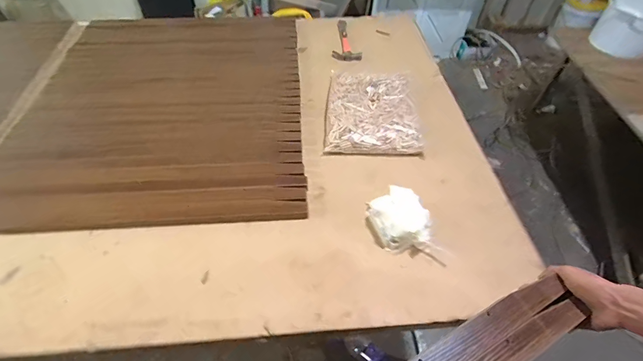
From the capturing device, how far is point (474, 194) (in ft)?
2.712

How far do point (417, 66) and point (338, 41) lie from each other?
13.22 inches

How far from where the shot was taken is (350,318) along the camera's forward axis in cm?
62.7

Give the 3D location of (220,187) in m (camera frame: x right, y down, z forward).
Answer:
(-0.246, 0.017, 0.812)

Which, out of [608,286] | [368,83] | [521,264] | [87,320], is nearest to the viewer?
[608,286]

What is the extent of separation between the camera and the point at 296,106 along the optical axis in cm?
102.7

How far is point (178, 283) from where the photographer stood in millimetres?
680

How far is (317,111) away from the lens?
3.302ft

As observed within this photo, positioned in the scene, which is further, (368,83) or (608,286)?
(368,83)

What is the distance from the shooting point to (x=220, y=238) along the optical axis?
29.12 inches

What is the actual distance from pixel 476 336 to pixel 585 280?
194mm

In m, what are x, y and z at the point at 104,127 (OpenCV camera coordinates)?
(-0.624, -0.151, 0.955)

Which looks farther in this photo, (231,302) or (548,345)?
(231,302)

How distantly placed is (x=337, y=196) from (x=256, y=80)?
0.512 m

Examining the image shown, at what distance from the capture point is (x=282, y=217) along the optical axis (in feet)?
2.548

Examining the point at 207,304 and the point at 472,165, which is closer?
the point at 207,304

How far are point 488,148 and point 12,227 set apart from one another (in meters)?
2.612

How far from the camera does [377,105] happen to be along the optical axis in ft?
3.282

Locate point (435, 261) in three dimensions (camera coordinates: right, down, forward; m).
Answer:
(0.244, 0.174, 0.715)

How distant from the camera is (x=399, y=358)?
53.24 inches

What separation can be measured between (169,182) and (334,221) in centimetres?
41.3

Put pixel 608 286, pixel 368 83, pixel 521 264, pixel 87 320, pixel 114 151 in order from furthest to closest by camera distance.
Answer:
pixel 368 83 → pixel 114 151 → pixel 521 264 → pixel 87 320 → pixel 608 286

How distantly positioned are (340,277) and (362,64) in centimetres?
82.1
